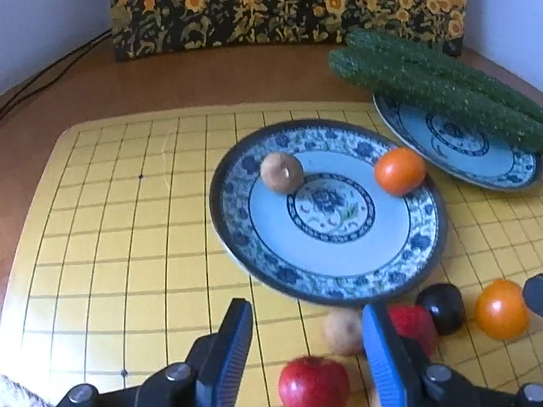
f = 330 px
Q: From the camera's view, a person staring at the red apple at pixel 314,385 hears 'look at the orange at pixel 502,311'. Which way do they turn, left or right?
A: Right
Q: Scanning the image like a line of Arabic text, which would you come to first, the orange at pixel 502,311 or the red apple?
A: The orange
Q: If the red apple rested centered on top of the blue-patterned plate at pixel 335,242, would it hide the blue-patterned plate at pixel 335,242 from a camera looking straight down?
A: No
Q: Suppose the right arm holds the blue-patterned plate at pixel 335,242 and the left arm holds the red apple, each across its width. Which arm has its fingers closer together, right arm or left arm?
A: Left arm
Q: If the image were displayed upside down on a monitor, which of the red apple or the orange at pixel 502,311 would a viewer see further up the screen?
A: The red apple
